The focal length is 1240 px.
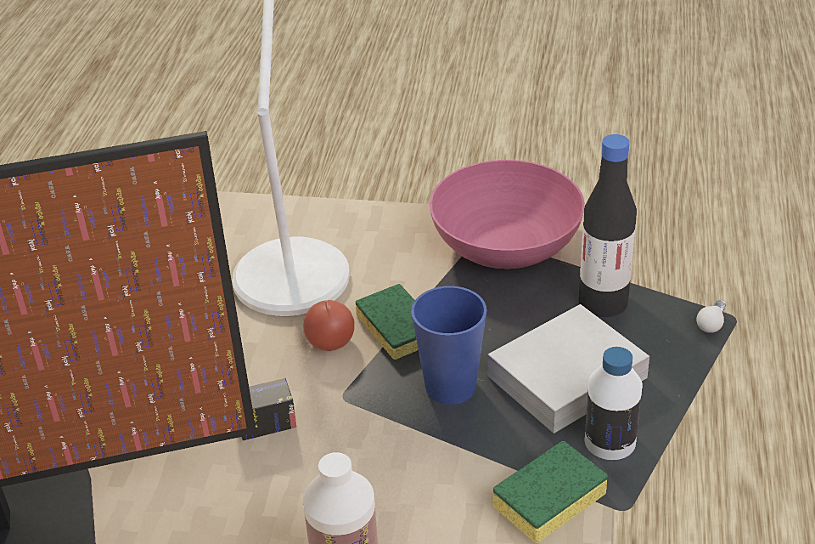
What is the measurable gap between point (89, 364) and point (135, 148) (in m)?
0.235

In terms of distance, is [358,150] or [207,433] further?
[358,150]

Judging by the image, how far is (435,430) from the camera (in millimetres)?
1361

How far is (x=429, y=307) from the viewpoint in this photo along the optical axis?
4.516 ft

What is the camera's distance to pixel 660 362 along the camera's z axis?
143.1 centimetres

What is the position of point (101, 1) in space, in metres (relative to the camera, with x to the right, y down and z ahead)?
(-0.960, -0.848, 3.898)

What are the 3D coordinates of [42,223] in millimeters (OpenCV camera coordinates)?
(-307, -40, 1044)

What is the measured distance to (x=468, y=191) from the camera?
1648mm

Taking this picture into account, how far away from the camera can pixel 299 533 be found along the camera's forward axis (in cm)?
125.8

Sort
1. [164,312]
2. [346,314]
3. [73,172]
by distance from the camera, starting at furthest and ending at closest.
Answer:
[346,314], [164,312], [73,172]

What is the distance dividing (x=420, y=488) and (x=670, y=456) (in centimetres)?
114.3

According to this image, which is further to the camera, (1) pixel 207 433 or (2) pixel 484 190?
(2) pixel 484 190

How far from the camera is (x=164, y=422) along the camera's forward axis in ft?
3.985

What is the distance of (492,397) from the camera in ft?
4.586

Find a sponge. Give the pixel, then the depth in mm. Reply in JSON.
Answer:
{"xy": [549, 491], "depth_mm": 1250}

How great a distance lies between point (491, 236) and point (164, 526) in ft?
1.927

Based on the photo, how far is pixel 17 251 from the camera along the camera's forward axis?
1054 millimetres

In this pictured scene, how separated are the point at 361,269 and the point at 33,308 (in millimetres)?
564
